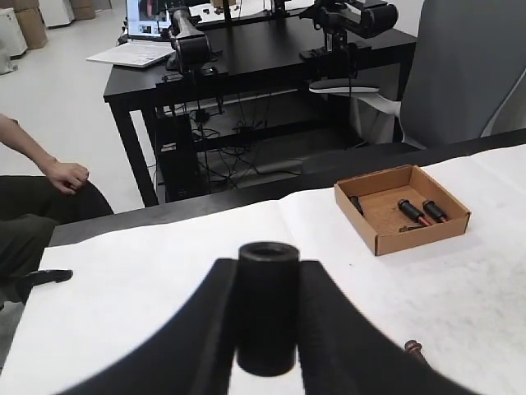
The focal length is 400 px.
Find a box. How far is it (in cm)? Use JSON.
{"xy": [399, 238], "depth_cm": 59.6}
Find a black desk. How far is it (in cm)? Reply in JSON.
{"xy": [271, 58], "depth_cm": 155.0}
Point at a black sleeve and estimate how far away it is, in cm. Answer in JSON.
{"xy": [268, 307], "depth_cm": 10.7}
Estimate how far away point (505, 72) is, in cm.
102.3
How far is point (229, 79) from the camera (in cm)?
143.5
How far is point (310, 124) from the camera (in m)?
2.487
